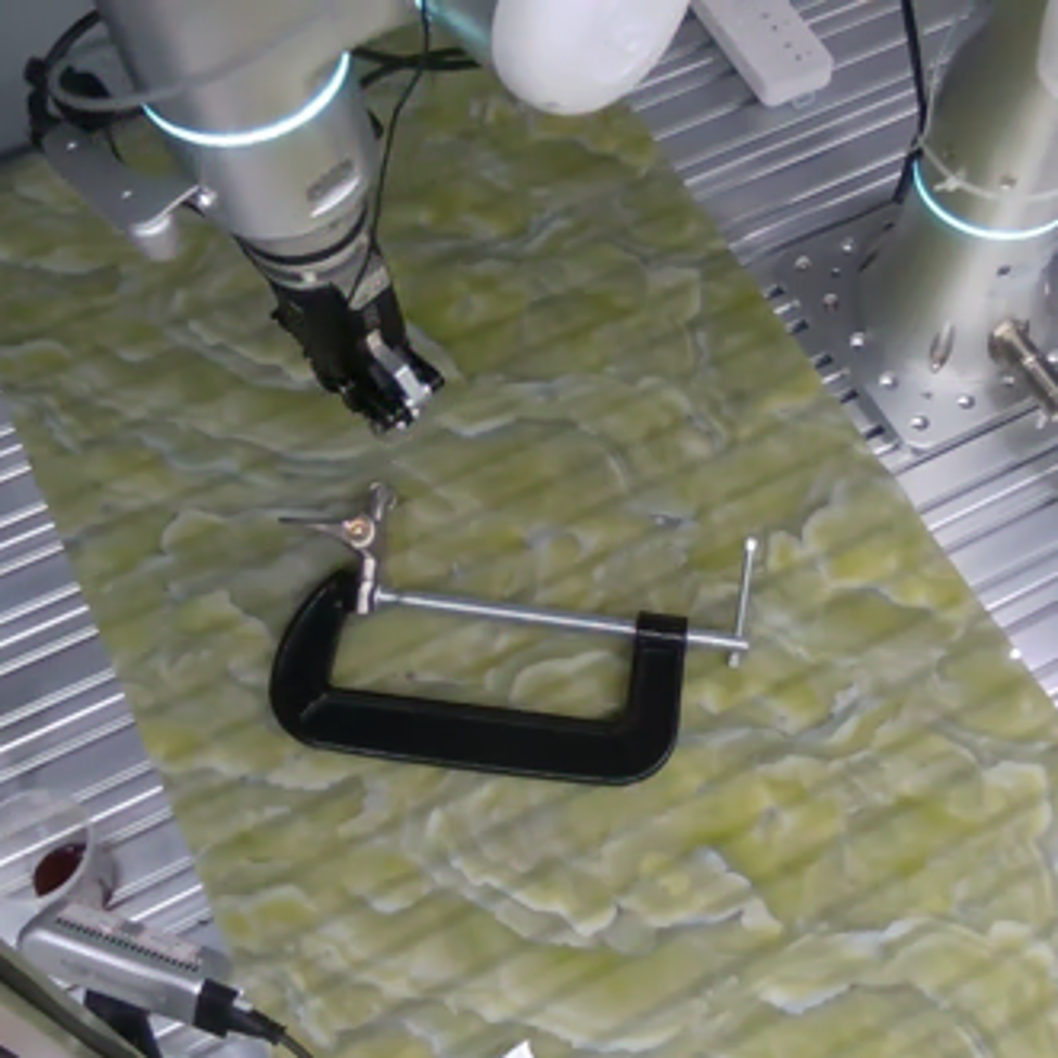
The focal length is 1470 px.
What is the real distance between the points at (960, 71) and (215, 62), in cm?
56.1
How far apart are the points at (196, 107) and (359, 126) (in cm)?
8.9
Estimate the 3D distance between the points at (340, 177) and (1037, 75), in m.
0.478
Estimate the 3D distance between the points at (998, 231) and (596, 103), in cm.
52.1
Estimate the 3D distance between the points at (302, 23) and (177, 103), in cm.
6.8
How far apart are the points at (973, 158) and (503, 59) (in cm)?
51.6
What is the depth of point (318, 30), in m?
0.656
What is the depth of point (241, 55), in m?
0.634
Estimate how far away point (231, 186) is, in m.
0.707
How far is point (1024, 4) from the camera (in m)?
0.910
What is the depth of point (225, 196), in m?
0.716
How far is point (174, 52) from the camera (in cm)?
62.9
